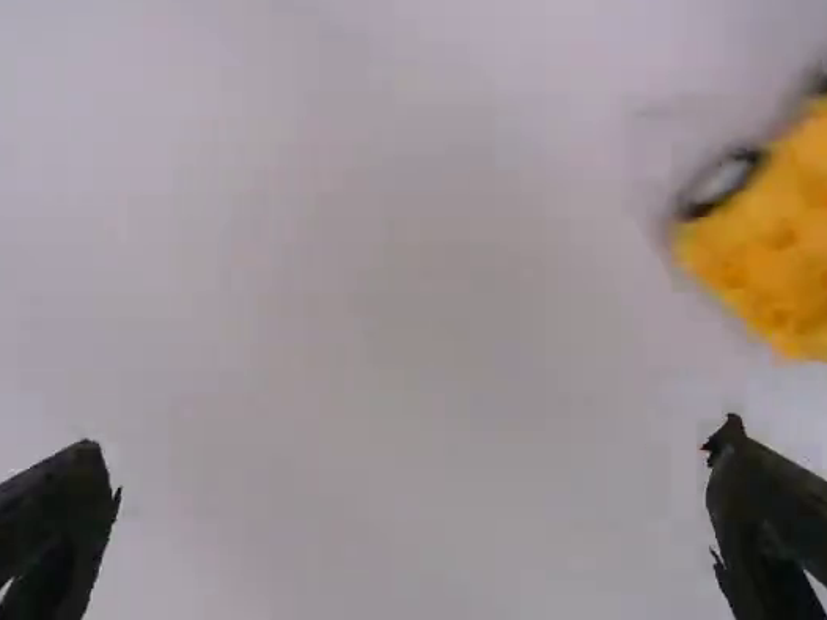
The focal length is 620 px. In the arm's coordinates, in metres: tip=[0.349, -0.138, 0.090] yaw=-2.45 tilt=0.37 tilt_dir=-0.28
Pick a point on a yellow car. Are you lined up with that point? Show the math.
Yellow car: at (788, 225)
Where the gripper would land: (483, 297)
Offset right in the image ~ 0.085 m
Offset up in the image ~ 0.028 m
Image right, in the arm's axes = (cos(yaw), sin(yaw)) = (cos(-2.45), sin(-2.45)) = (-0.770, -0.638)
Image up, in the arm's axes = (-sin(yaw), cos(yaw)) = (0.638, -0.770)
Move = offset right * image right + offset up * image up = 0.085 * (-0.770, -0.638) + 0.028 * (0.638, -0.770) = (-0.048, -0.076) m
Goal = tip + move = (0.349, -0.138) + (-0.048, -0.076) = (0.301, -0.214) m
Length of the move = sqrt((-0.048)**2 + (-0.076)**2) = 0.090 m
Lined up (within 0.02 m)? 0.090 >= 0.02, so no
